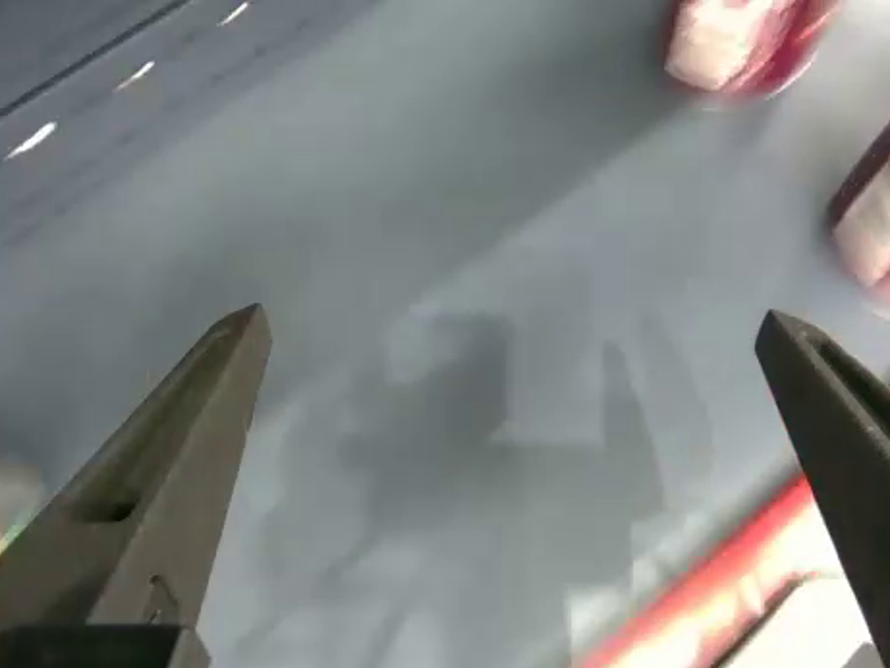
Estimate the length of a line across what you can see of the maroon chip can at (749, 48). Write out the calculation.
Physical size ≈ 6.1 cm
Opposite edges: (670, 48), (813, 48)
Size in pixels = 813 - 670 = 143 px
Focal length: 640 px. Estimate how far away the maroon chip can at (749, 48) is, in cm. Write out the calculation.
Depth = focal length × physical size / size in pixels = 640 × 6.1 / 143 = 27.3 cm
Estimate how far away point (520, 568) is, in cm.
22.5
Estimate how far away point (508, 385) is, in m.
0.251
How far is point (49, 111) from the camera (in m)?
0.271
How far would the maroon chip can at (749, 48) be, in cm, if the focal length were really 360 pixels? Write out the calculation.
Depth = focal length × physical size / size in pixels = 360 × 6.1 / 143 = 15.4 cm
